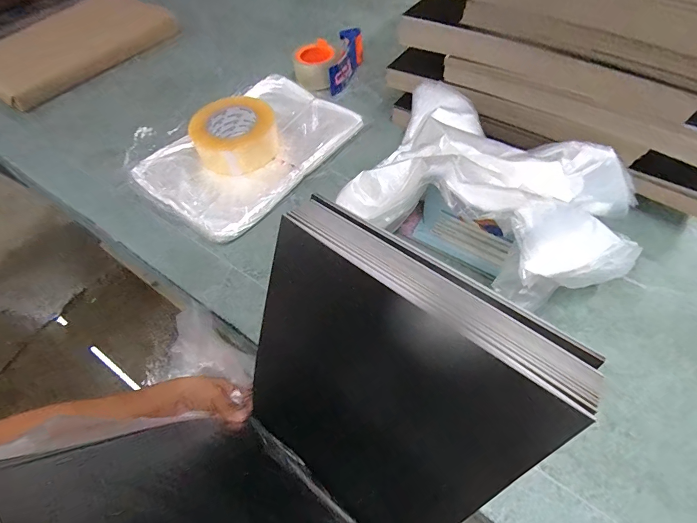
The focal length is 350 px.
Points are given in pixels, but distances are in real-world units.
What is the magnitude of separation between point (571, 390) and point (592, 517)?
0.21m

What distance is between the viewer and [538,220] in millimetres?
366

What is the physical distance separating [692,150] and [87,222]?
0.86 metres

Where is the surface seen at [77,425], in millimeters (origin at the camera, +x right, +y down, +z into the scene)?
(-195, 118, 255)

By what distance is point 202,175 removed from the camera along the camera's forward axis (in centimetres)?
56.3

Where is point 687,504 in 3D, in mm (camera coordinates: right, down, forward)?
(311, 223, 326)

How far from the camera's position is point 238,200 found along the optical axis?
0.54m

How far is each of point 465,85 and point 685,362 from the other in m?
0.45

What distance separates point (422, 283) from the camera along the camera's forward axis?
26.5 centimetres

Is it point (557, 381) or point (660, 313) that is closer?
point (557, 381)

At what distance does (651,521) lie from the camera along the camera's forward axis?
0.32 meters

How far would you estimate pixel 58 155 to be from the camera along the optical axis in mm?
758

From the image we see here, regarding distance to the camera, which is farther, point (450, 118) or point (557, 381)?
point (450, 118)

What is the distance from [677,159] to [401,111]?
15.60 inches

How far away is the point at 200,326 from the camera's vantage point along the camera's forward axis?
44.1 cm

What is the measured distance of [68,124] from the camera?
81.9 cm

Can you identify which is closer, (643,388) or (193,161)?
(643,388)

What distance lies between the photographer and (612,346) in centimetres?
41.1

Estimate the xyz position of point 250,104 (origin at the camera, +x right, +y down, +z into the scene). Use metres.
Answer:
(-0.163, -0.261, 0.592)

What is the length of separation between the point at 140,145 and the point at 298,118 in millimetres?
287

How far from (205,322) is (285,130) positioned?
357 millimetres

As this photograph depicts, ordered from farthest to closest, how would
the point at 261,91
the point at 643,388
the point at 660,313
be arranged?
the point at 261,91, the point at 660,313, the point at 643,388

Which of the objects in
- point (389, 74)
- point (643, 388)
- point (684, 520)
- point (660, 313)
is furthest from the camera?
point (389, 74)
